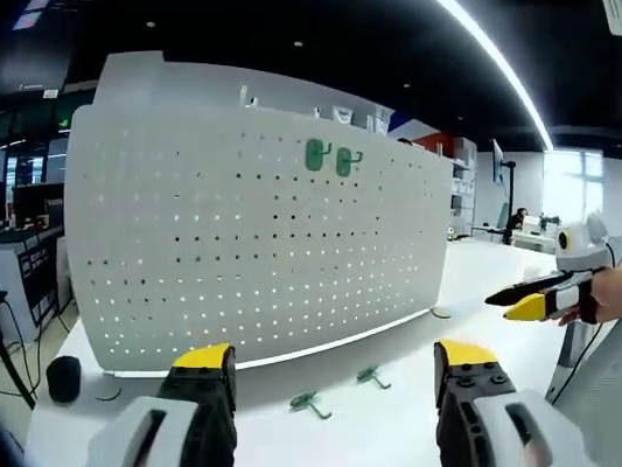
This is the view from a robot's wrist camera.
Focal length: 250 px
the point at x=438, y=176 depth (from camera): 47.6cm
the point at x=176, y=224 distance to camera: 26.6cm
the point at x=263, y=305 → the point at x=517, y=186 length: 596.3cm
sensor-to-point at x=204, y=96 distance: 231.7cm
